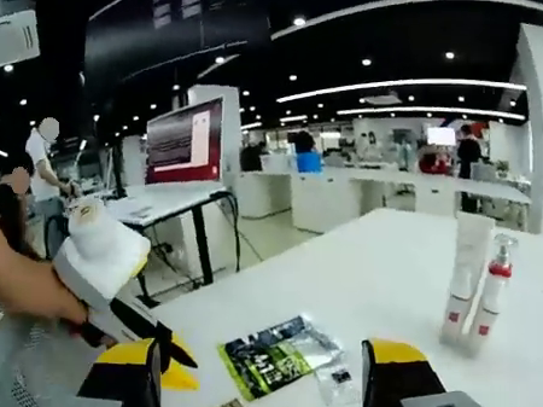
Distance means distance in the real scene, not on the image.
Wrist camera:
est. distance the point at (385, 336) to the point at (114, 307) = 366 mm
measured depth of the point at (222, 129) = 604 mm
the point at (414, 73) z distance from camera = 3886 mm
the point at (385, 336) camera distance = 322 mm
further back: the point at (173, 376) or the point at (343, 243) = the point at (343, 243)
the point at (328, 367) camera distance = 274 mm
measured distance the point at (414, 73) to the point at (343, 243) = 4853 mm
